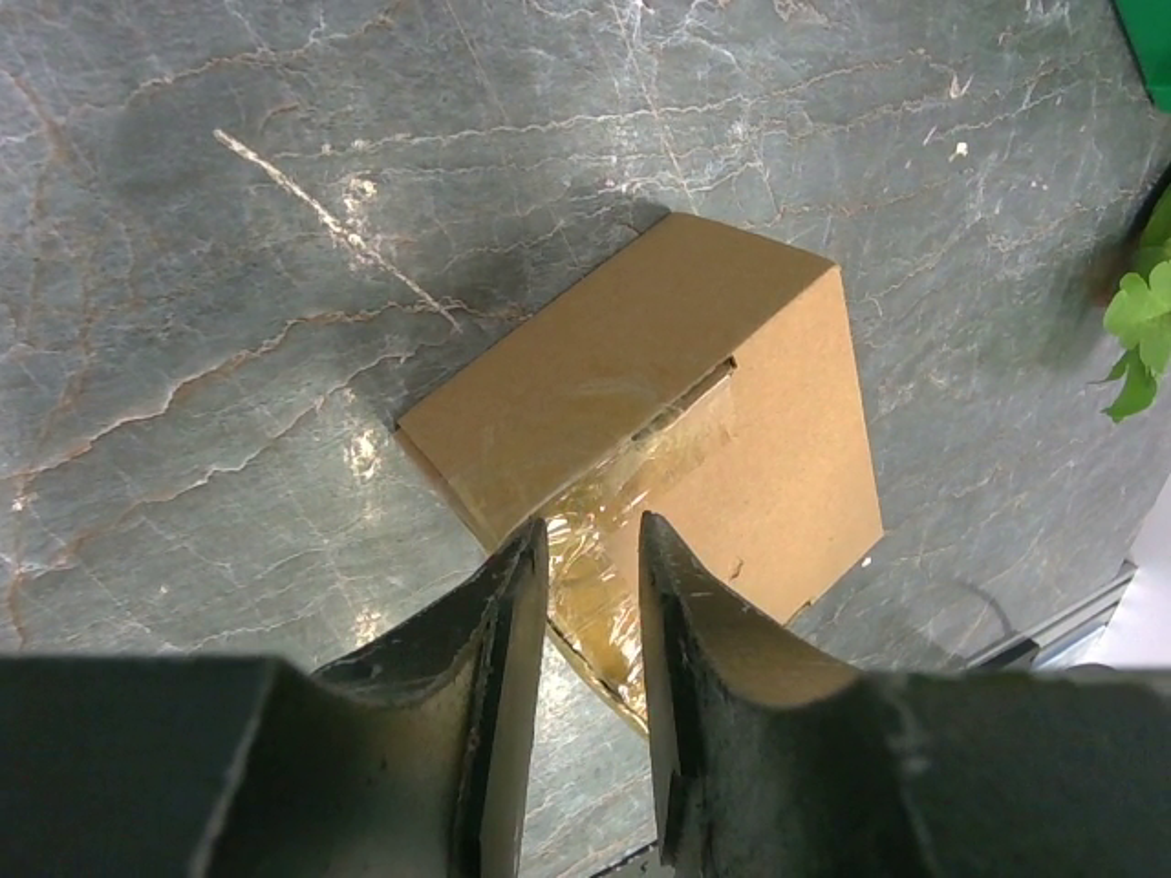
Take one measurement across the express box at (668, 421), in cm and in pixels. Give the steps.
Physical size ≈ 12.2 cm
Opposite edges: (567, 289), (809, 603)
Apparent size = √((809 - 567)² + (603 - 289)²) = 396 px
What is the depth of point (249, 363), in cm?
16.1
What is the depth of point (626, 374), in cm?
16.3
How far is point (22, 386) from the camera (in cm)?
13.9
